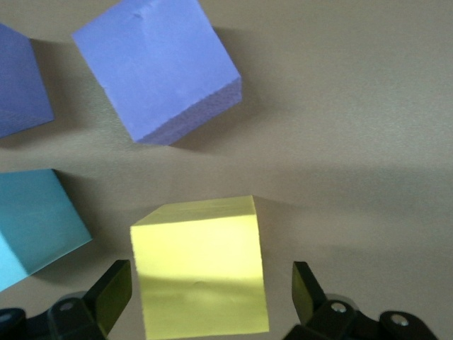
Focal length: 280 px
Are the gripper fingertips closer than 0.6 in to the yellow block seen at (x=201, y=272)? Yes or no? No.
